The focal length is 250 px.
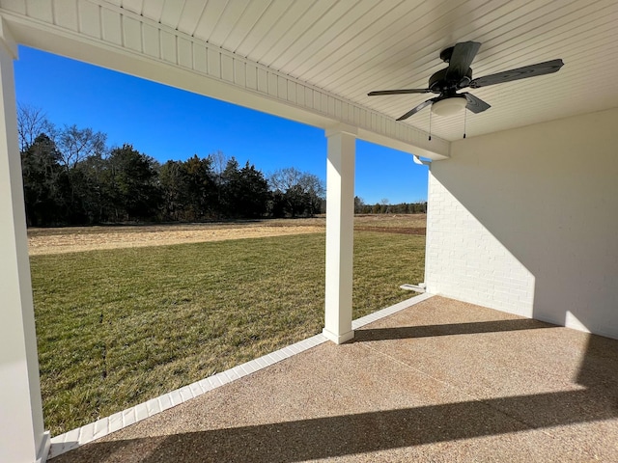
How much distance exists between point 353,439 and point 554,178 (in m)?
3.66

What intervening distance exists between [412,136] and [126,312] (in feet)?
15.3

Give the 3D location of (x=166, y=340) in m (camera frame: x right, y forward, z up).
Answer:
(-1.61, 2.87, -1.22)

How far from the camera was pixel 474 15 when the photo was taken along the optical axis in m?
1.39

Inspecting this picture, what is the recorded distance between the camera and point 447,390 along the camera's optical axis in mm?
1979

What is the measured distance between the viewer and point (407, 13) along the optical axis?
1.38m

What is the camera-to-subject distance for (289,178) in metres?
18.6

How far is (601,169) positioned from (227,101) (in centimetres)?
397

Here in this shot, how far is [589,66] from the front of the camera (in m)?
1.87

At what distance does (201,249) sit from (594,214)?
31.1ft

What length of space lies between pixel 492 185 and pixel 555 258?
1.17 m

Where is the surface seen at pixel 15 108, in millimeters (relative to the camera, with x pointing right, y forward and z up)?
(-1431, 1242, 601)

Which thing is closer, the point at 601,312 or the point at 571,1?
the point at 571,1

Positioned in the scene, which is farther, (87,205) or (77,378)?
(87,205)

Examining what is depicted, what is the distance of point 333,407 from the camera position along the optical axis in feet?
5.90

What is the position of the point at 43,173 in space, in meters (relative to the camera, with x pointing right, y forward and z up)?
(-10.14, 9.73, 2.24)

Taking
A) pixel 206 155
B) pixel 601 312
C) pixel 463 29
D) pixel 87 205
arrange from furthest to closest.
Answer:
pixel 206 155 > pixel 87 205 > pixel 601 312 > pixel 463 29

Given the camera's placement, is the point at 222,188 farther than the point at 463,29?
Yes

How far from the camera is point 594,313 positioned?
2.90 meters

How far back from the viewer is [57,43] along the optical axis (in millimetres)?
1322

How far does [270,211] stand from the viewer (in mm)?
17828

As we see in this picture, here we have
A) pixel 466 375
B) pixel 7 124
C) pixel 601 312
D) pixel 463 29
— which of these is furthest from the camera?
pixel 601 312

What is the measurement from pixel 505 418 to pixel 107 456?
245 cm
